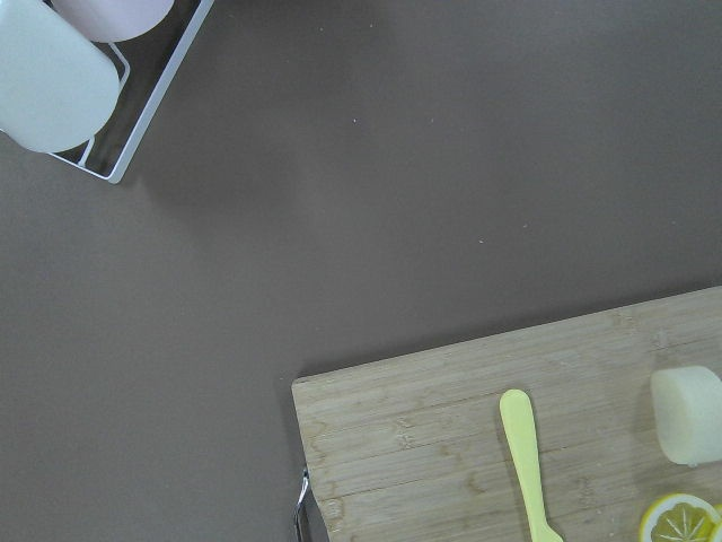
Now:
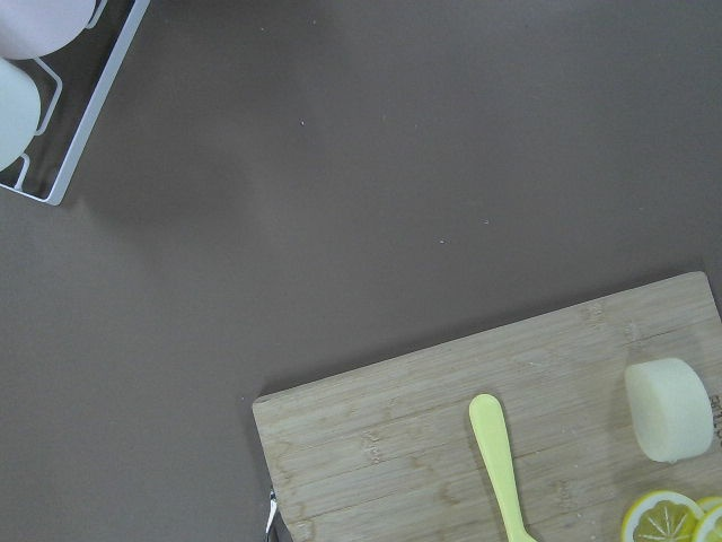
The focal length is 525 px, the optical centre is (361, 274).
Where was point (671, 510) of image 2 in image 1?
[689, 513]
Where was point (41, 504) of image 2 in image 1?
[82, 467]
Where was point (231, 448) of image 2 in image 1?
[268, 426]
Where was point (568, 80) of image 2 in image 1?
[610, 95]
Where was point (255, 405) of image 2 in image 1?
[294, 386]
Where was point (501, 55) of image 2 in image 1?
[548, 68]
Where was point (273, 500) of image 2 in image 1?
[305, 478]
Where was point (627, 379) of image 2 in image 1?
[654, 384]
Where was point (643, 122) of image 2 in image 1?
[680, 140]
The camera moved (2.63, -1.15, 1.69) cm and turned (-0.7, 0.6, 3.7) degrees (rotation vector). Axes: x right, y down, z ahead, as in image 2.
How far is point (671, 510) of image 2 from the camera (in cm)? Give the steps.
Same point in image 1: (689, 513)
Lens distortion: small
Without the rotation = (689, 513) rotated by (0.7, -0.6, -3.7) degrees = (694, 483)
Shift in y = 483 - 510 = -27 px
Pixels from centre = 483 - 274 = 209 px
Depth = (focal length * move down - pixels from centre * move ahead) / shift = (525 * (-1.15) - 209 * 1.69) / (-27) = (-603.75 - 353.21) / (-27) = -956.96 / (-27) = 35.4 cm
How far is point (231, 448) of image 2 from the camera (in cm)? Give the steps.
Same point in image 1: (268, 426)
Lens distortion: small
Without the rotation = (268, 426) rotated by (0.7, -0.6, -3.7) degrees = (272, 425)
Shift in x = 272 - 231 = 41 px
Pixels from centre = 272 - 361 = -89 px
Depth = (focal length * move right - pixels from centre * move ahead) / shift = (525 * 2.63 - (-89) * 1.69) / 41 = (1380.75 - (-150.41)) / 41 = 1531.16 / 41 = 37.3 cm
